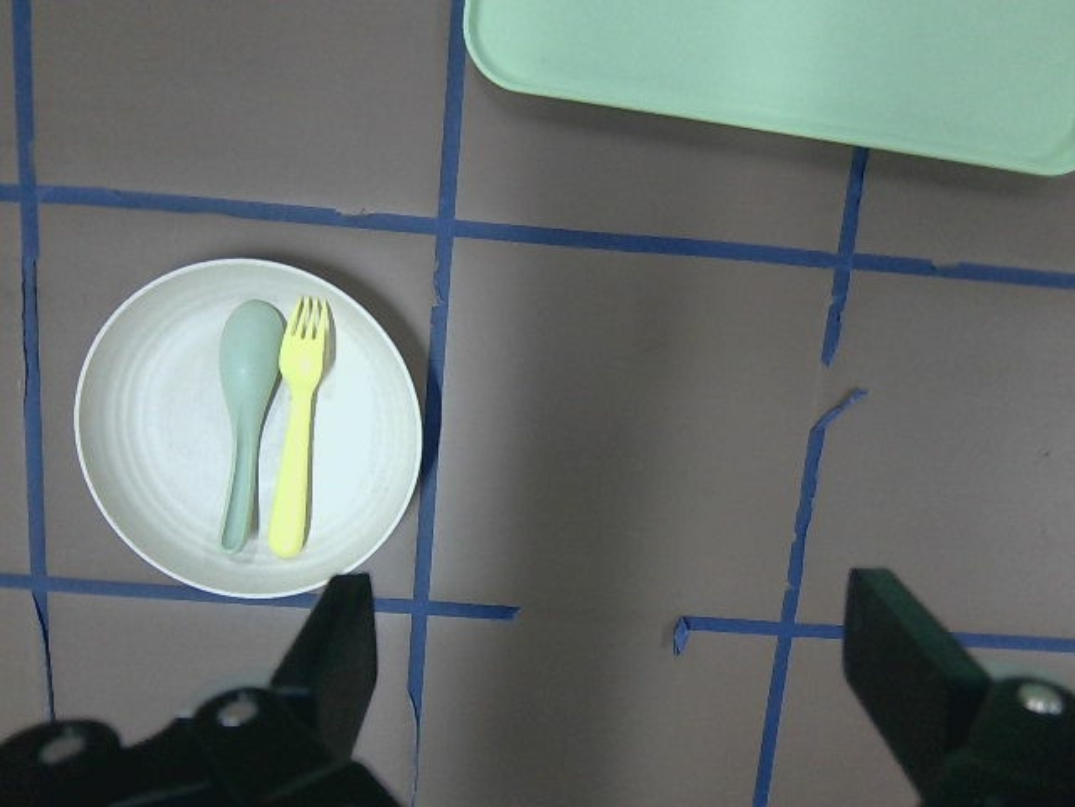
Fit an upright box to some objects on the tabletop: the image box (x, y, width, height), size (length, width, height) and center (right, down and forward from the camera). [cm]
1. white plate: [74, 259, 348, 340]; [20.0, 19.4, 1.7]; [-17.0, 1.8, 47.3] cm

